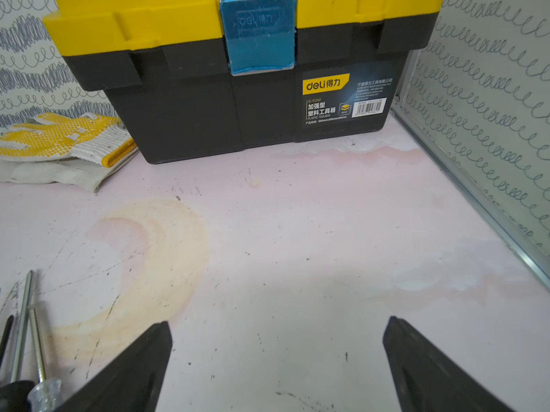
the spot at pixel (x=144, y=362) z-depth ... 80 millimetres
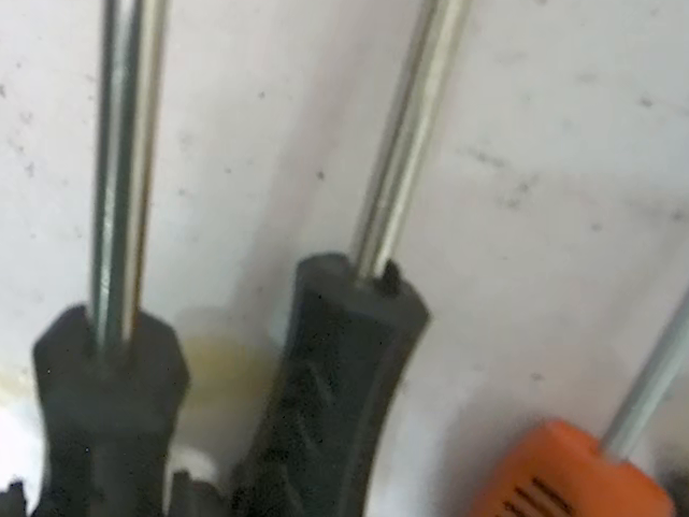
the spot at pixel (x=19, y=241) z-depth ... 97 millimetres
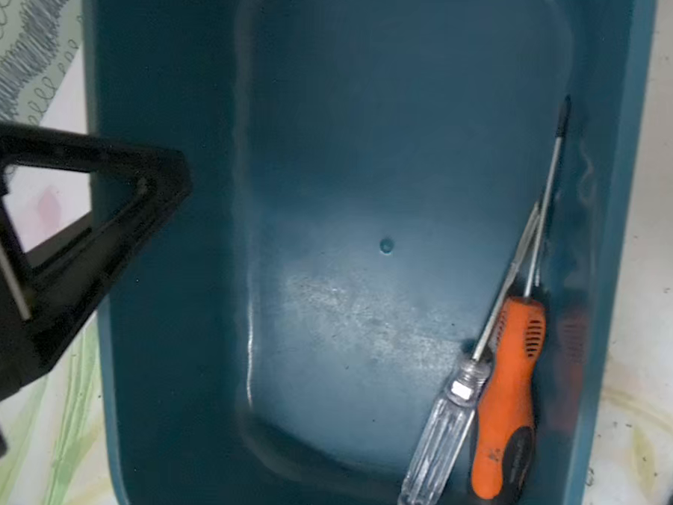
the spot at pixel (x=283, y=228) z-depth ... 233 millimetres
